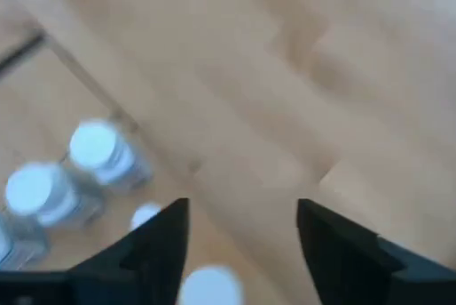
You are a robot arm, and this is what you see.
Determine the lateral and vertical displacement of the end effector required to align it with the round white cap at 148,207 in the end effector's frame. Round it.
left by 7 cm and down by 7 cm
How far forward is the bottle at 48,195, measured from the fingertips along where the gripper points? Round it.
11 cm
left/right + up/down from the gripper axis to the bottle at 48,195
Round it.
left by 15 cm and down by 5 cm
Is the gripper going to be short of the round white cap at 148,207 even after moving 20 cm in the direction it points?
no
